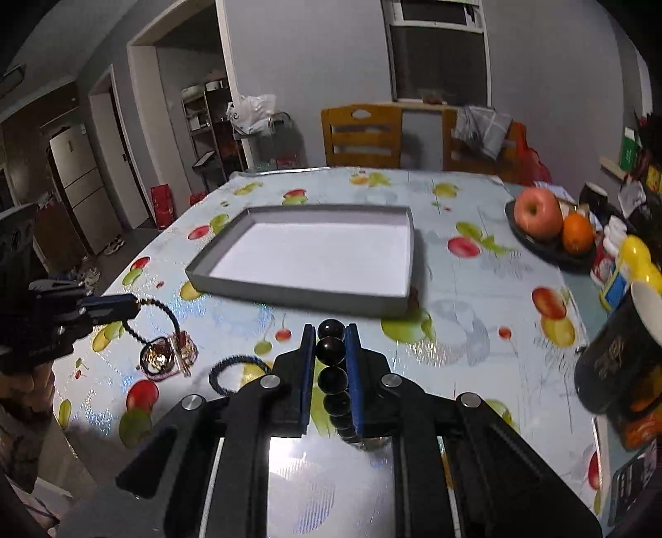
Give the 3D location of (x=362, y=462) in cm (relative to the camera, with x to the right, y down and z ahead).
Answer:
(2.6, 14.8, 15.6)

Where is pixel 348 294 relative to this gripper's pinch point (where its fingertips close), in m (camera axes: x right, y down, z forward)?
(0.019, -0.015, 0.119)

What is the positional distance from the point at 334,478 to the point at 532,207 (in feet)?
1.402

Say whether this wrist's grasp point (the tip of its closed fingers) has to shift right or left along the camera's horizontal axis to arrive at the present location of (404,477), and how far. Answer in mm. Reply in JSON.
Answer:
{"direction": "right", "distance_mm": 17}

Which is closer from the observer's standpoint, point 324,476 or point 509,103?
point 324,476

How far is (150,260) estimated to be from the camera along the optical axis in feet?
1.424

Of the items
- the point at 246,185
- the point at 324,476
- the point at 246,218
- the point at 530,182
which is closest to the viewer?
the point at 324,476

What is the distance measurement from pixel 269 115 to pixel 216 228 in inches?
37.44

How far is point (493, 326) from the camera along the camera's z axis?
233mm

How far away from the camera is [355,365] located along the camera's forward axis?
0.299 ft

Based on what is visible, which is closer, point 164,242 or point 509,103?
point 164,242

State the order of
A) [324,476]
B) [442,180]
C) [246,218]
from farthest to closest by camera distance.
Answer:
1. [442,180]
2. [246,218]
3. [324,476]

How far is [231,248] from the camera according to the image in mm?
413

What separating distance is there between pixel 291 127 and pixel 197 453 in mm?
1562

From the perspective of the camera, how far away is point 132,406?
0.195 m

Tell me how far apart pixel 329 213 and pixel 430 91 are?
112.1cm

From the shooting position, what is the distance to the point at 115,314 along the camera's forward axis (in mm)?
145

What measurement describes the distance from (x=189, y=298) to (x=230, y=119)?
3.986 ft

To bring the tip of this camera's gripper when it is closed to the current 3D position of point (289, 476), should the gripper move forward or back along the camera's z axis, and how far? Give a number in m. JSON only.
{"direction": "forward", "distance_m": 0.022}

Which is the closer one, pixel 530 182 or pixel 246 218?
pixel 246 218

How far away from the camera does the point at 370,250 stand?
35.8cm

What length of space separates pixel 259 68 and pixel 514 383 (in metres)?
1.690

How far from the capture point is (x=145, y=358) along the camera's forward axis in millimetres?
238

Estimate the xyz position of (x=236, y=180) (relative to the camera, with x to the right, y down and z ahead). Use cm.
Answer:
(-28.6, -28.4, 72.3)

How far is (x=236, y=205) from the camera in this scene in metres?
0.561

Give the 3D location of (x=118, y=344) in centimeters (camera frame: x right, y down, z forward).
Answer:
(-30.8, 10.8, 26.7)

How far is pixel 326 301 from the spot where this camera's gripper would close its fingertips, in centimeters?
13.2
